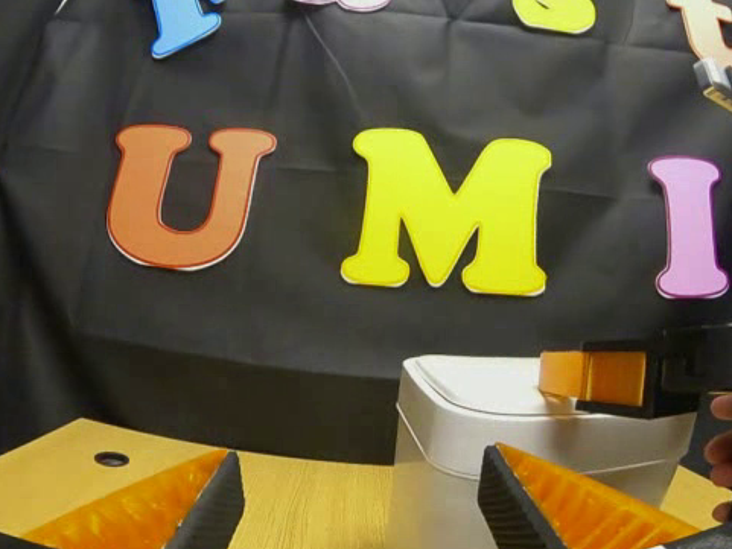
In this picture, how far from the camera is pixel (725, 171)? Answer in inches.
around 29.4 inches
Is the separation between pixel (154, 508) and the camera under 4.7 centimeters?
no
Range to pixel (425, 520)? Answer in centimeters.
around 27.3 centimeters
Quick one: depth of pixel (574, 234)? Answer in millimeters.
around 791 millimeters
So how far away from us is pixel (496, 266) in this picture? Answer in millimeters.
around 785 millimeters
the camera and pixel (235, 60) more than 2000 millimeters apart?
no
